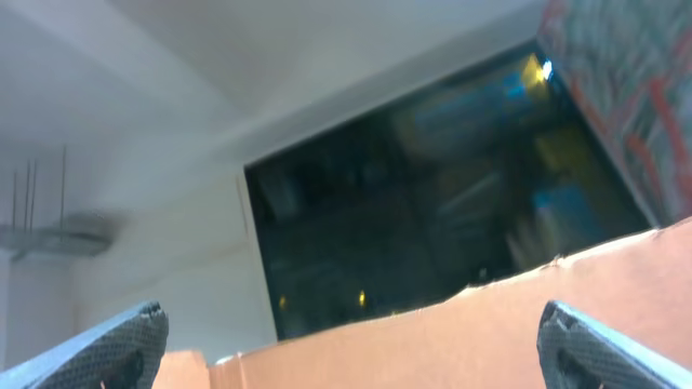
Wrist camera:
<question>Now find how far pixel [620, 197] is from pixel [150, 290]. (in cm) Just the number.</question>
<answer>294.0</answer>
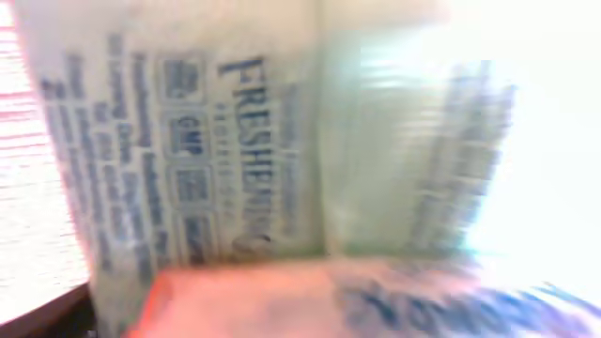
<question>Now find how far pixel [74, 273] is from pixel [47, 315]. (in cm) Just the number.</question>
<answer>8.7</answer>
